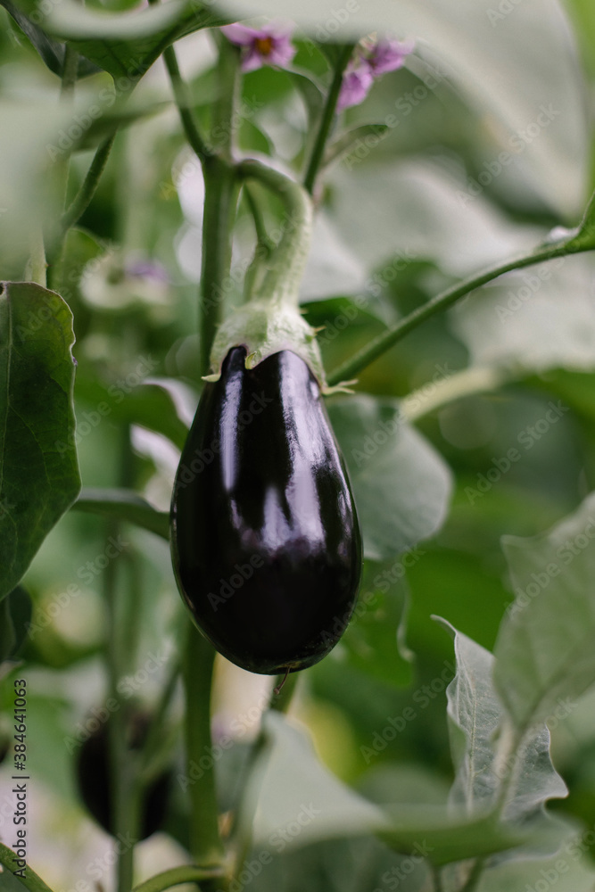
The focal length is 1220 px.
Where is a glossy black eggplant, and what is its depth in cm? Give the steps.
Pixel: (265, 518)
Edge pixels: (241, 347), (276, 673)
Span in the image = √((276 - 241)² + (673 - 347)²) = 328 px
Actual span ≈ 13.6 cm
Depth = focal length · actual span / span in the image = 1220 · 13.6 / 328 = 50.6 cm
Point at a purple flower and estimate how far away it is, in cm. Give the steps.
Pixel: (370, 68)
Edge pixels: (336, 105), (411, 40)
Span in the image = √((411 - 336)² + (105 - 40)²) = 99 px
Actual span ≈ 5.2 cm
Depth = focal length · actual span / span in the image = 1220 · 5.2 / 99 = 64.1 cm
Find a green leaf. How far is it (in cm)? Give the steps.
Pixel: (491, 748)
Edge pixels: (442, 620), (523, 818)
Span in the image = √((523 - 442)² + (818 - 620)²) = 214 px
Actual span ≈ 9.5 cm
Depth = focal length · actual span / span in the image = 1220 · 9.5 / 214 = 54.2 cm
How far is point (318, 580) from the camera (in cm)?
50.0
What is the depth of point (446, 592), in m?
0.873
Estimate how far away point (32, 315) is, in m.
0.523
